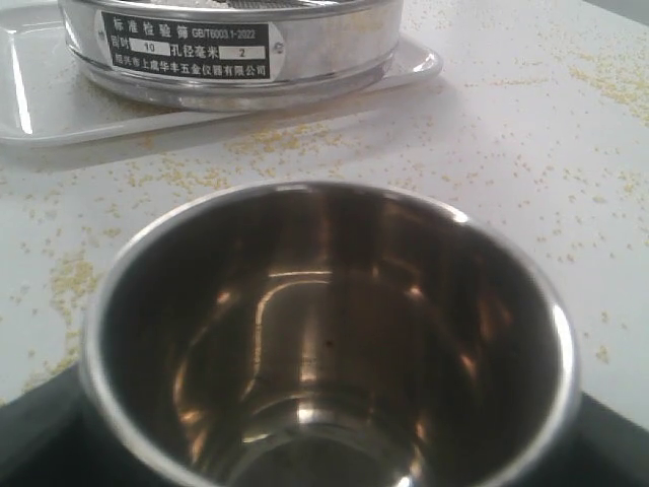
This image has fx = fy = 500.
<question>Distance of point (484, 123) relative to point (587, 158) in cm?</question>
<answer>My estimate is 5.7 centimetres.</answer>
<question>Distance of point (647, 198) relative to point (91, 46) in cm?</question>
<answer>My estimate is 27.9 centimetres.</answer>
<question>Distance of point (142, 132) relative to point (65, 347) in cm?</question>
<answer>My estimate is 13.3 centimetres.</answer>
